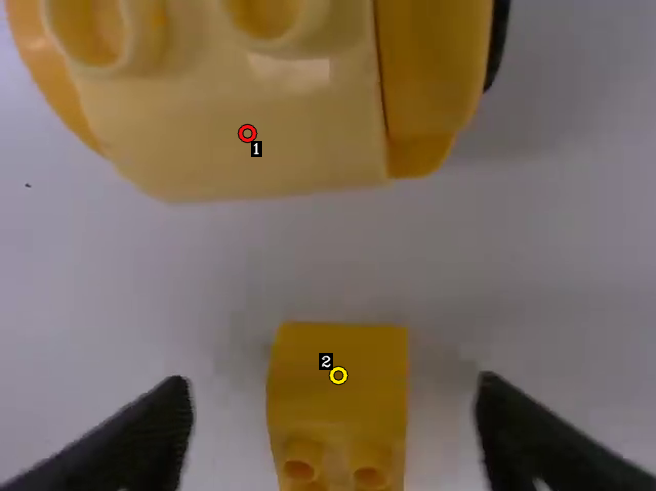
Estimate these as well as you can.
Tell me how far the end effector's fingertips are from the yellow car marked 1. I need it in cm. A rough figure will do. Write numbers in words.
seven centimetres
